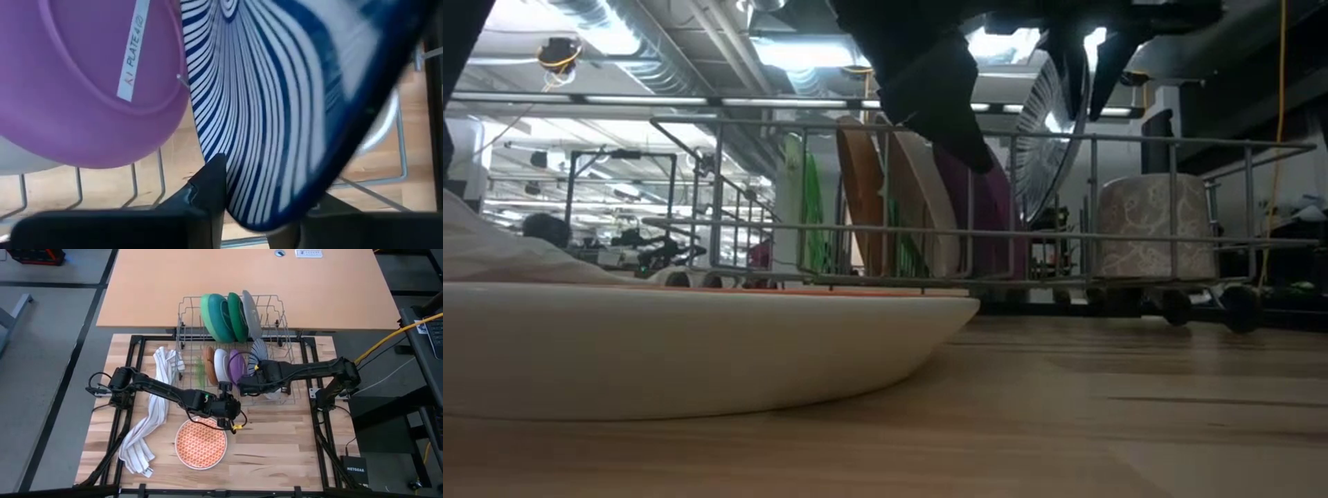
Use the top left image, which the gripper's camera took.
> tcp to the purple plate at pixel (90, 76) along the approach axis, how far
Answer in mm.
41 millimeters
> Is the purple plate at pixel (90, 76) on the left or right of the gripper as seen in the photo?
Left
